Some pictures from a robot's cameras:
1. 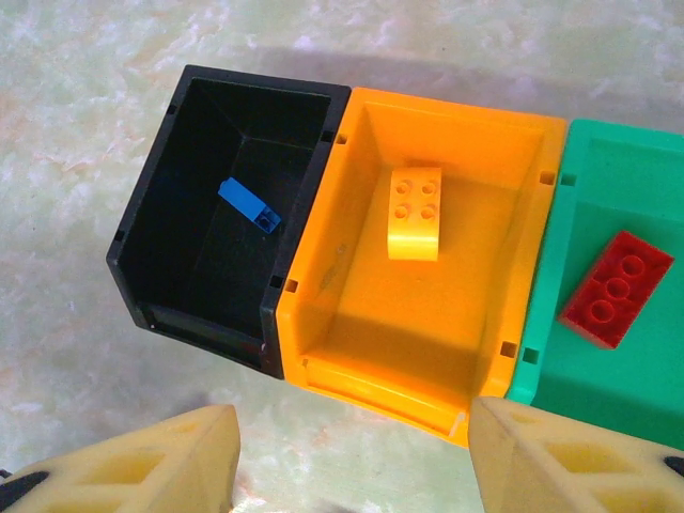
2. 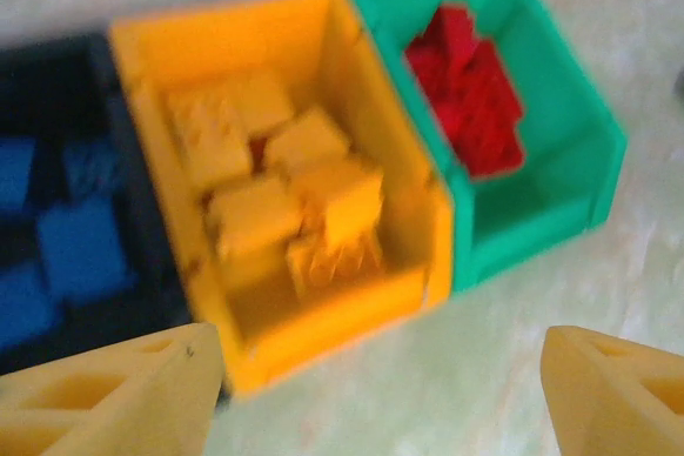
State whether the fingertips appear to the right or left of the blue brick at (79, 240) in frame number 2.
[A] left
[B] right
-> [B]
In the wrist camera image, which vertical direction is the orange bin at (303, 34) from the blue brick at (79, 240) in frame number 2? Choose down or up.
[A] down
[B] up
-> [B]
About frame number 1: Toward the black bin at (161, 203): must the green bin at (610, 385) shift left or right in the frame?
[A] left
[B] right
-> [A]
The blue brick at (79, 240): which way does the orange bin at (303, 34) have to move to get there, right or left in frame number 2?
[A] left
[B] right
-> [A]
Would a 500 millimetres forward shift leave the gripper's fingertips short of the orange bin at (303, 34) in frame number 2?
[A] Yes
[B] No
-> [B]
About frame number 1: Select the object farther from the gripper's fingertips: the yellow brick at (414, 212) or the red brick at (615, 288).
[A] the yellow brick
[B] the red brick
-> [B]
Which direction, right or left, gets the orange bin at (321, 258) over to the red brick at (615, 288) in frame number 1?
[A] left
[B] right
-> [B]
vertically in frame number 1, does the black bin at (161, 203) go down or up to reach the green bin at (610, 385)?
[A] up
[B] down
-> [B]
